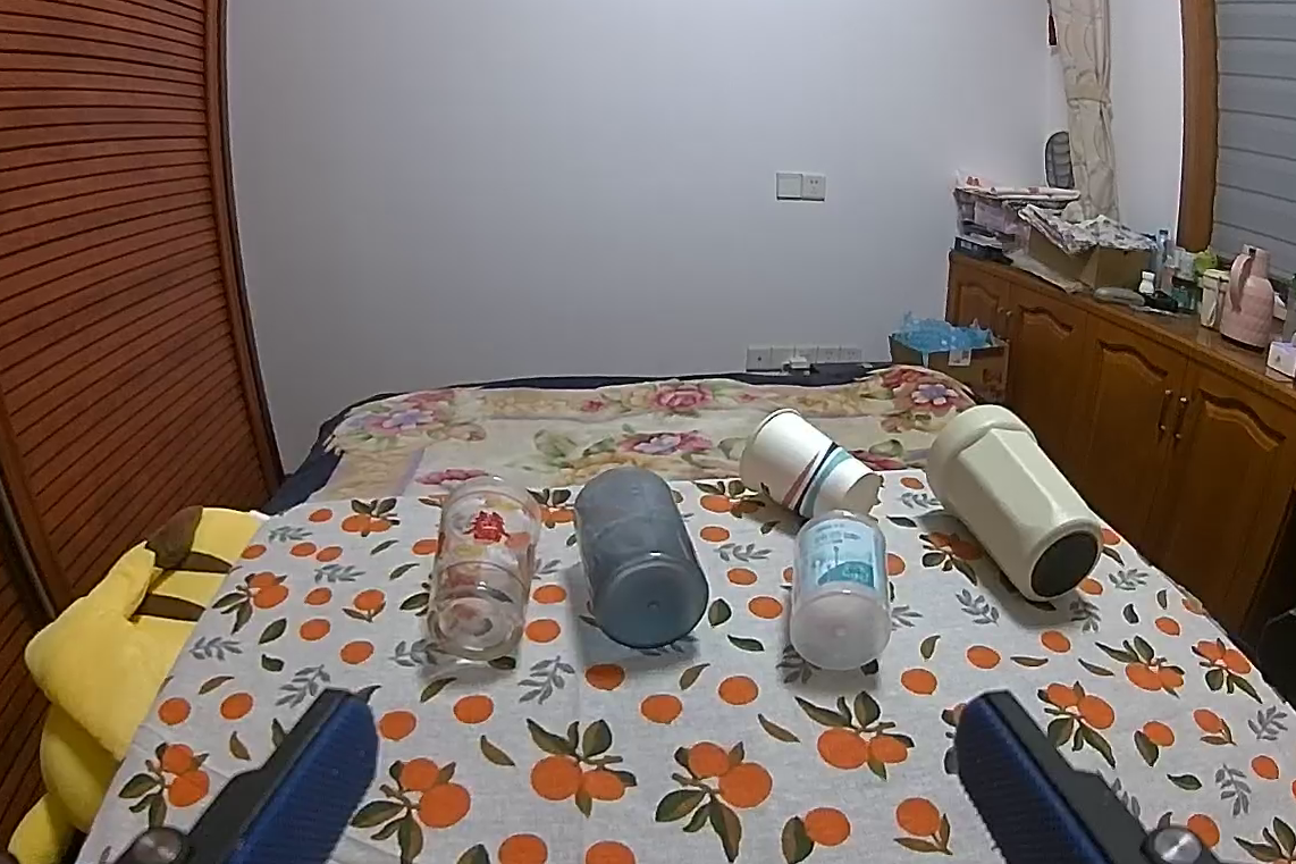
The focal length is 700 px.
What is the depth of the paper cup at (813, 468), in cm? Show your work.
Real size ~ 5.8 cm
Edge pixels: (785, 505), (835, 442)
Size in the image = sqrt((835 - 785)**2 + (505 - 442)**2) = 80 px
Depth = focal length * real size / size in the image = 700 * 5.8 / 80 = 50.8 cm
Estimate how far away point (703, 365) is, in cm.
237.9
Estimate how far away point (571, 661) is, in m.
0.373
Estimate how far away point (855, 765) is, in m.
0.306
